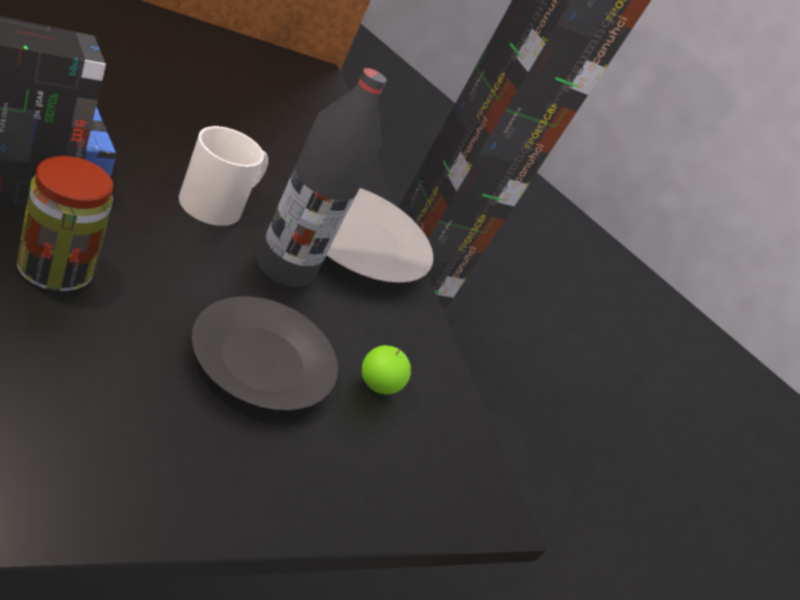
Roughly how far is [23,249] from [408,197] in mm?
1686

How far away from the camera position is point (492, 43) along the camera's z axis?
208.4 cm

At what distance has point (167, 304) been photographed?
880 mm

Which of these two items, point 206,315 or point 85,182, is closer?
point 85,182

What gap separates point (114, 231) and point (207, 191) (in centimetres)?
13.7

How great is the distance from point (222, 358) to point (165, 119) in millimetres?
521

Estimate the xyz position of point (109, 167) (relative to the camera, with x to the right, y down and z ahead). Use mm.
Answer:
(-401, -183, 998)

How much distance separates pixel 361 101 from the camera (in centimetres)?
86.7

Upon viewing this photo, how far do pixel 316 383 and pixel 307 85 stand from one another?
854 mm

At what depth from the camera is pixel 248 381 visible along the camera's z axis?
84.2 cm

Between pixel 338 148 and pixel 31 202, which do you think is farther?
pixel 338 148

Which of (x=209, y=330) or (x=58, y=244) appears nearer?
(x=58, y=244)

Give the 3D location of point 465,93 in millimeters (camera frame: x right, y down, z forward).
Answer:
(197, -621, 2173)

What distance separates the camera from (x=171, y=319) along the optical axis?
2.838 feet

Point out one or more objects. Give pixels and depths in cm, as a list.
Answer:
- plate [381, 241]: 119.4 cm
- bottle [324, 184]: 90.8 cm

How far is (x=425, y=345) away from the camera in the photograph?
1049 mm

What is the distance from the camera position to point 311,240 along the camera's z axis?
96.2cm

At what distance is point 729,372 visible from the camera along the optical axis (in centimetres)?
344.6
